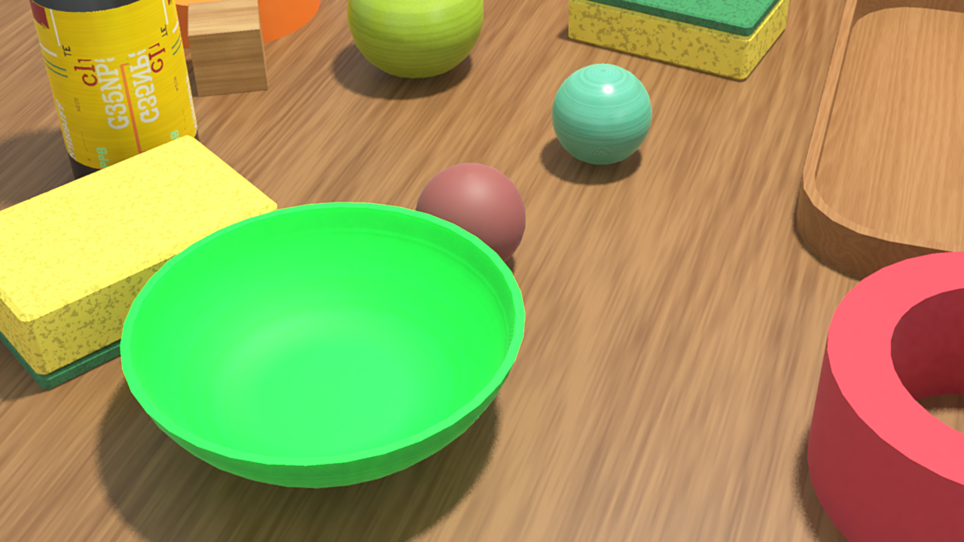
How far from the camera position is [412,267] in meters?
0.490

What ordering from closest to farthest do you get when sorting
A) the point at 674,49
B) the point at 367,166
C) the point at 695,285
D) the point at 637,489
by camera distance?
the point at 637,489 → the point at 695,285 → the point at 367,166 → the point at 674,49

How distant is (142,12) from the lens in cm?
52.2

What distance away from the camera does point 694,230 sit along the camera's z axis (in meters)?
0.541

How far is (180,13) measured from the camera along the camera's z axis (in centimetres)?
65.8

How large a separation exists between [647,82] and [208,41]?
20.6cm

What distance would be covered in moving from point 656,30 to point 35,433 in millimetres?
343

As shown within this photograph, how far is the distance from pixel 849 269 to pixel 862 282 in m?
0.081

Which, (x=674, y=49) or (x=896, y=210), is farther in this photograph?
(x=674, y=49)

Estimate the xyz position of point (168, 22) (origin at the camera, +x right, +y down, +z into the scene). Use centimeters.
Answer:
(-12.6, -10.0, 53.7)

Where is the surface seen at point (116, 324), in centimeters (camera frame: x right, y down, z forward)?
(-13.1, 1.9, 47.9)

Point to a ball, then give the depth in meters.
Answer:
[477,205], 0.493 meters

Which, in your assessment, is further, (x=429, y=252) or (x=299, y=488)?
(x=429, y=252)

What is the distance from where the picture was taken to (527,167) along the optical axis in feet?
1.900

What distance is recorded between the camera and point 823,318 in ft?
1.628

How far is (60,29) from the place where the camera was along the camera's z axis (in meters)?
0.519

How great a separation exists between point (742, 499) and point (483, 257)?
0.398ft

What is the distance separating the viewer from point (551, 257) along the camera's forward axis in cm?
52.9
